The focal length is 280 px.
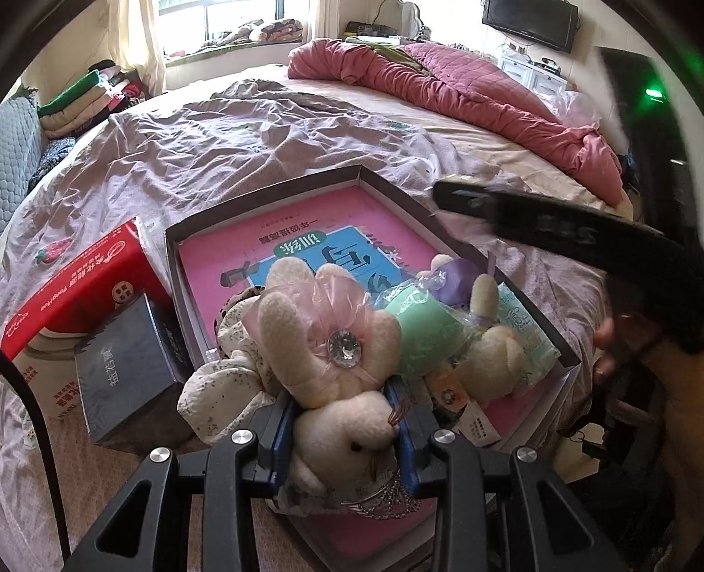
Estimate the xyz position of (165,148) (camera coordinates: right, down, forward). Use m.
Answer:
(-0.351, -0.274, 0.405)

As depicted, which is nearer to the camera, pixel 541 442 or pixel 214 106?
pixel 541 442

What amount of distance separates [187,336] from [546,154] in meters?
0.810

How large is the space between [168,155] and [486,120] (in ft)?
2.441

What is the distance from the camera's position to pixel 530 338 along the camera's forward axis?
0.169 metres

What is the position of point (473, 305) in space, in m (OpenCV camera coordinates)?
(0.071, 0.010, 0.153)

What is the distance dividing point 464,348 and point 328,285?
0.286ft

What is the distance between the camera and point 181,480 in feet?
0.180

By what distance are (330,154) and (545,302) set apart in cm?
34.2

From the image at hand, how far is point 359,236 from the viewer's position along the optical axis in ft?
0.868

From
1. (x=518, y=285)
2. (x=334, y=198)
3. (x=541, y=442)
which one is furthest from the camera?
(x=334, y=198)

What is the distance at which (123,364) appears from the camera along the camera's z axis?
0.113 meters

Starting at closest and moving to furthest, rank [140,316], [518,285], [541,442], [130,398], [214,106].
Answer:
1. [130,398]
2. [140,316]
3. [541,442]
4. [518,285]
5. [214,106]

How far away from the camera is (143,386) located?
10.8cm

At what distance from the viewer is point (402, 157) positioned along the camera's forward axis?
0.406 meters

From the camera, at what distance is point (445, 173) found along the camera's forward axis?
35.9 centimetres

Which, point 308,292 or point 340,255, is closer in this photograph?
point 308,292

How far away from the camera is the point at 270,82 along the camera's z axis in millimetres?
702

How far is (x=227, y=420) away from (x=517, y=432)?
17.6 cm

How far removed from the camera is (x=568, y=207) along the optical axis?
0.079 m

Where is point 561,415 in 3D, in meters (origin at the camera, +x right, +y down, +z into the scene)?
(0.200, 0.116, 0.189)

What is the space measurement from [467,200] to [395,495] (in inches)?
5.63

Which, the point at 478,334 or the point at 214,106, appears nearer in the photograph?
the point at 478,334
